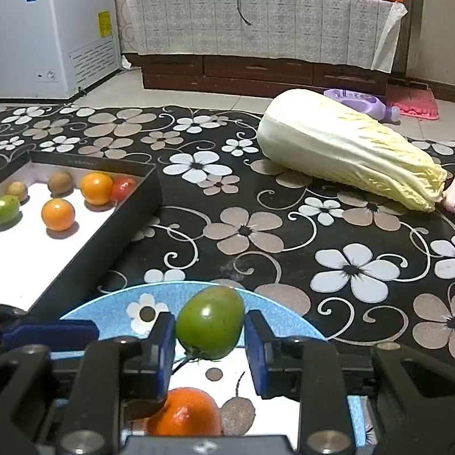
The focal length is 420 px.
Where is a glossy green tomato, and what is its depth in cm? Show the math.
Location: (211, 322)
Opposite edges: (205, 359), (214, 285)
Apparent size = √((214 - 205)² + (359 - 285)²) = 75 px
True size ≈ 2.6 cm
Distance from the camera = focal length · true size / apparent size = 420 · 2.6 / 75 = 14.6 cm
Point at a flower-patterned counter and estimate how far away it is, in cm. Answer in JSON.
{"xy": [370, 261], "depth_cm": 33.5}
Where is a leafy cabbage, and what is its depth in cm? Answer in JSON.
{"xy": [347, 151], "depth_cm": 38.9}
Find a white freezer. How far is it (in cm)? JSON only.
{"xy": [31, 24], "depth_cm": 172.1}
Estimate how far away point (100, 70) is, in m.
2.14
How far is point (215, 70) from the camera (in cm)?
183.8
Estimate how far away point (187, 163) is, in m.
0.48
